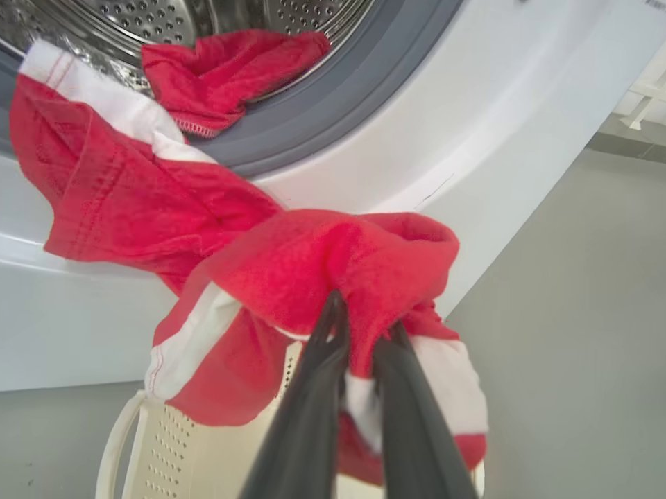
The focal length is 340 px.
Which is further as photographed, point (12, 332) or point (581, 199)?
point (581, 199)

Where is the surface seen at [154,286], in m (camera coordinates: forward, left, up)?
(0.275, 0.140, -0.029)

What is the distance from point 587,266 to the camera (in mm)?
724

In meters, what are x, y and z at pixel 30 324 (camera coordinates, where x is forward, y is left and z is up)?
(0.289, 0.251, -0.063)

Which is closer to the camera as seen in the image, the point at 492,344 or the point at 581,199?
the point at 492,344

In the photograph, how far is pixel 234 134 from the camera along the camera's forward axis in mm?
234

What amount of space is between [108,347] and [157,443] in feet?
0.340

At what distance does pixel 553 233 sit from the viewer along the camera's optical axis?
780 millimetres

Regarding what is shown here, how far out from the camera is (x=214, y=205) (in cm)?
19.7

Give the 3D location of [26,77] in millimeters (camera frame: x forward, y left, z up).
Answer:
(163, 148, 83)

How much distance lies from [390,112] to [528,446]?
496 mm

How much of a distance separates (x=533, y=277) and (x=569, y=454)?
329 millimetres

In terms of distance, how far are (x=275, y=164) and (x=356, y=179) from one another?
59 mm

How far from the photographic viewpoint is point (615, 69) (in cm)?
18.2

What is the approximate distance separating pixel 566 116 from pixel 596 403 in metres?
0.530

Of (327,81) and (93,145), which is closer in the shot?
(93,145)

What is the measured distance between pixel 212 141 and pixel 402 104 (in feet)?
0.425

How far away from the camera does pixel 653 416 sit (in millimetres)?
508

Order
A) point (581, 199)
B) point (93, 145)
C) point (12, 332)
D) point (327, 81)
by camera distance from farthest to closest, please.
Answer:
point (581, 199) > point (12, 332) > point (327, 81) > point (93, 145)

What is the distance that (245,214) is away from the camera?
205 millimetres

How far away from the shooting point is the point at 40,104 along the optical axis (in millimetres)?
165

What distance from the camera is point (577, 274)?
701mm

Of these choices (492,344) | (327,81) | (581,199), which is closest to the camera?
(327,81)
